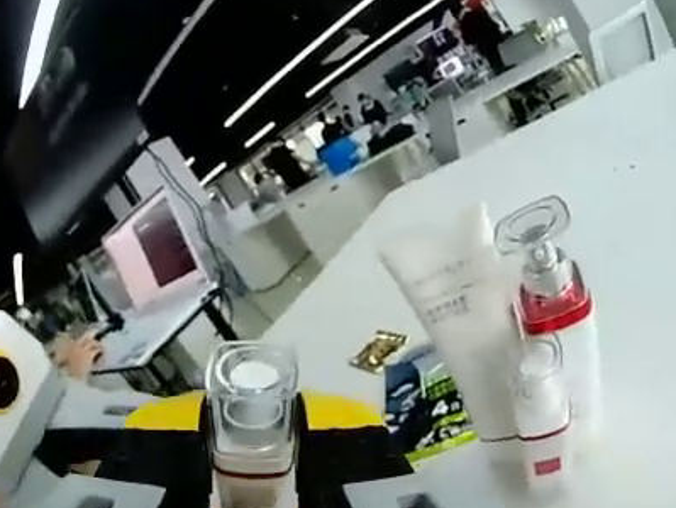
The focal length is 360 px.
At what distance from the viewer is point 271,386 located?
0.103 m

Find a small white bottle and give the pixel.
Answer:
(541, 412)

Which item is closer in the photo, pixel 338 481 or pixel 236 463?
pixel 338 481

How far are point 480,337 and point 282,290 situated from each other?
11.223ft

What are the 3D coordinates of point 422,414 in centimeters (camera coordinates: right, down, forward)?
(8.3, 14.4, 30.0)

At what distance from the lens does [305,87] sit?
4.531 metres

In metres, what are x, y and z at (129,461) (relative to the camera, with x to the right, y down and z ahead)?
(-0.044, 0.050, 0.062)

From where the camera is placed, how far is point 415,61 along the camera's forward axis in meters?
4.257

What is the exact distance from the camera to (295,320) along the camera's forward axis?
69.0cm

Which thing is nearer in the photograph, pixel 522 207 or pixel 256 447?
pixel 256 447

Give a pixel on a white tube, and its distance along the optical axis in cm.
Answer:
(448,319), 17.8 cm

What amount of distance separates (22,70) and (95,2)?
0.777 m

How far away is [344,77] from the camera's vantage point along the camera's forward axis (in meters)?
4.520

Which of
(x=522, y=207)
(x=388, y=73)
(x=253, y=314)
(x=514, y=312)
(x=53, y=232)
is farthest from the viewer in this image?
(x=388, y=73)

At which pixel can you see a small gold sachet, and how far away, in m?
(376, 347), 0.450 m

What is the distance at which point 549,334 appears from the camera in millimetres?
145

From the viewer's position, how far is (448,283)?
0.565ft

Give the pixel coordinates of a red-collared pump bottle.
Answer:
(549, 319)

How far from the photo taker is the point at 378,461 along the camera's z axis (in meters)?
0.070

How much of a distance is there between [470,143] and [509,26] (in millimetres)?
3063

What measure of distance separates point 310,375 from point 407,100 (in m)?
4.710
